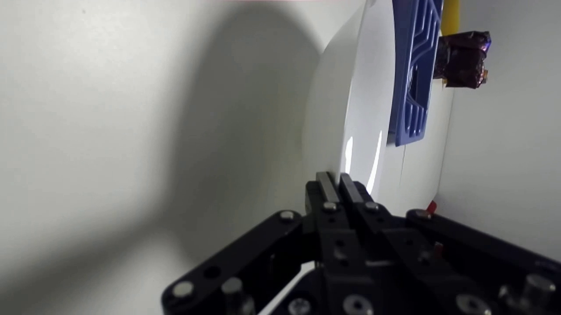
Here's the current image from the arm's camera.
Range to the plate at (326, 114)?
=> 7.4 inches
So how much further back is the spot at (276, 117) than the spot at (200, 206), then?
=> 2.4 inches
Compare the spot at (323, 114) with the spot at (128, 142): which one is closer to the camera?
=> The spot at (128, 142)
Of the spot at (513, 39) and the spot at (442, 282), which lies nearer to the camera?
=> The spot at (442, 282)
How far is it from the plate at (326, 114) over to the spot at (344, 274)?
=> 4.8 inches
How far into the scene is the spot at (344, 274), counting from the camera?
=> 3.2 inches
